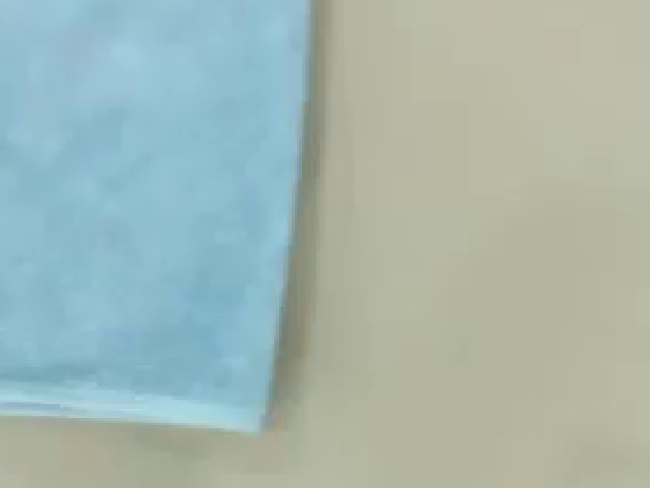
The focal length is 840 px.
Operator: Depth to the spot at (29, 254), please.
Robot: Around 349 mm.
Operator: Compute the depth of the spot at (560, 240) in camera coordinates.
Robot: Around 343 mm.
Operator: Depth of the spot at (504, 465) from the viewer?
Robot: Around 330 mm.
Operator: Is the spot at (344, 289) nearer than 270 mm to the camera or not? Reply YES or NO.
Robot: NO.
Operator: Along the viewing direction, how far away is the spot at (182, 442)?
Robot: Around 336 mm.
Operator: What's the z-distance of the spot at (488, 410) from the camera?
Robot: Around 333 mm.
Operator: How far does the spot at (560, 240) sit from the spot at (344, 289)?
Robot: Around 92 mm.
